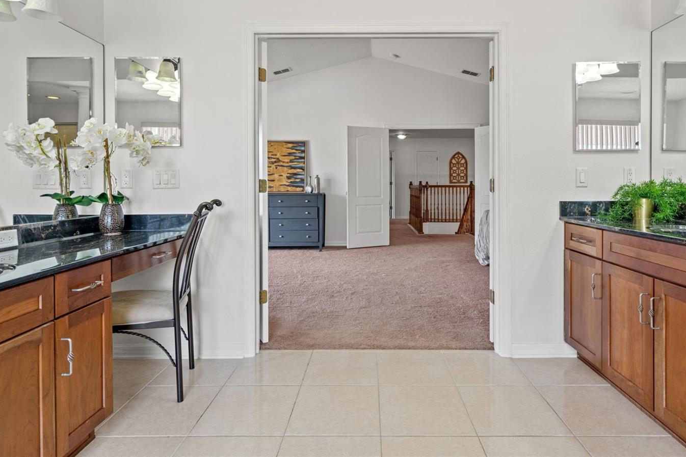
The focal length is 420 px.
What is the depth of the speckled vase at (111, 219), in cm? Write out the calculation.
Opposite edges: (111, 202), (111, 235)
True size ~ 18.9 cm
Size in pixels = 235 - 202 = 33 px
Depth = focal length * true size / size in pixels = 420 * 18.9 / 33 = 240.5 cm
